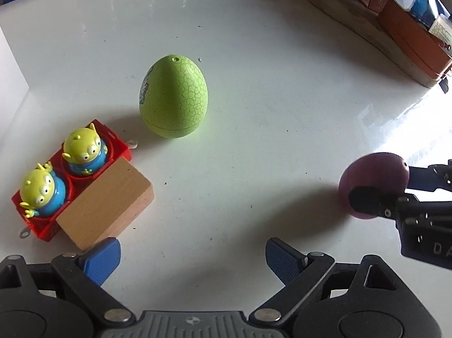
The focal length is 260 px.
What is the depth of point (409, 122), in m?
0.25
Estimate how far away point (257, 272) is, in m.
0.16
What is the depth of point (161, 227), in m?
0.17
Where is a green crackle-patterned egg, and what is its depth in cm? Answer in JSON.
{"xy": [174, 89], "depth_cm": 14.6}
